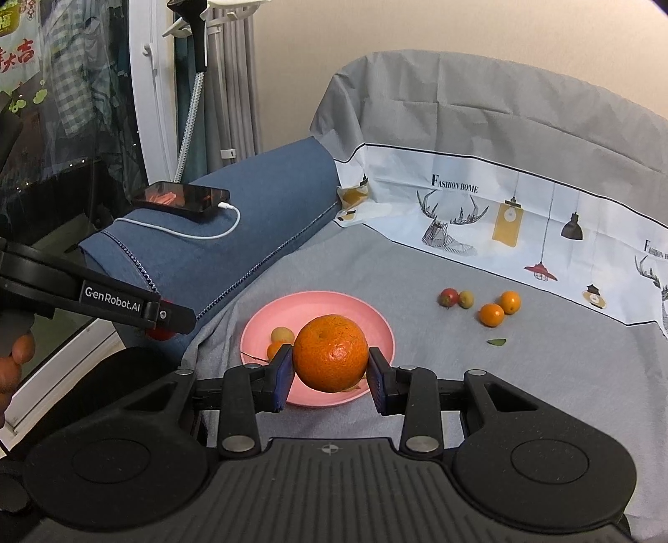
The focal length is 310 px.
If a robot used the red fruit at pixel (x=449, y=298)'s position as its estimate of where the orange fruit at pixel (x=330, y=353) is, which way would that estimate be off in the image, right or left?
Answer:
Right
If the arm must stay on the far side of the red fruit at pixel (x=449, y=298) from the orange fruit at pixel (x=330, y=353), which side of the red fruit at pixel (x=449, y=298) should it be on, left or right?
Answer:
Right
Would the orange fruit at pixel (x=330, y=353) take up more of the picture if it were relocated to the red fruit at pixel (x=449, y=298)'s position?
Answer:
No
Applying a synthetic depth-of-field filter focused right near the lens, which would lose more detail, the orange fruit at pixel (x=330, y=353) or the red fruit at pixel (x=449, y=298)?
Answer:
The red fruit
